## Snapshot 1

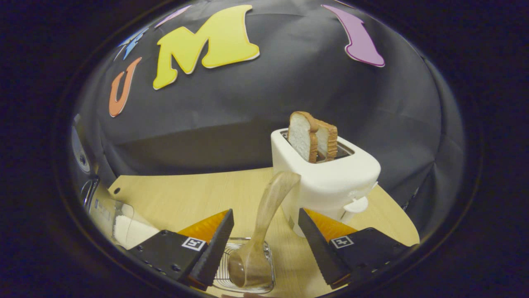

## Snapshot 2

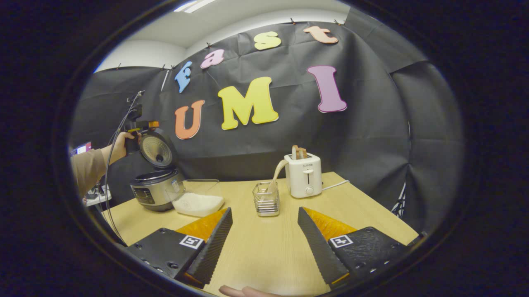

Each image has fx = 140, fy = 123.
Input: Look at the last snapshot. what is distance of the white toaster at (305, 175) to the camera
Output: 46 cm
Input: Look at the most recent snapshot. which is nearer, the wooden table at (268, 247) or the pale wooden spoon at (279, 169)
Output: The wooden table
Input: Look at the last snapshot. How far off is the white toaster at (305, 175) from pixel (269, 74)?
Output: 66 cm
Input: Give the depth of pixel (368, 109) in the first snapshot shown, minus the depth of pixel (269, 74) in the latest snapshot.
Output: -36 cm
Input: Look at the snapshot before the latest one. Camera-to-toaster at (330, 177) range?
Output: 14 cm
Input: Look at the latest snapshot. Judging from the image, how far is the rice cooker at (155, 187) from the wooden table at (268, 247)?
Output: 47 cm
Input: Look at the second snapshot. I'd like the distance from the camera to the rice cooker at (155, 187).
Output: 40 cm
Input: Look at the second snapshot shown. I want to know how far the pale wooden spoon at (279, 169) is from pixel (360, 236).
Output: 42 cm
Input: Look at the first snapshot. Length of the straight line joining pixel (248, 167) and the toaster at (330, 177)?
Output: 32 cm
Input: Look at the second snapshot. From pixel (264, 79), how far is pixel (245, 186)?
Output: 69 cm
